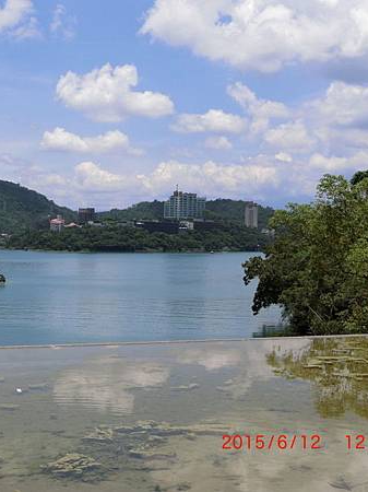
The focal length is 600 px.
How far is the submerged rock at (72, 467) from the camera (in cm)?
353.1
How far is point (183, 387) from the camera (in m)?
5.445
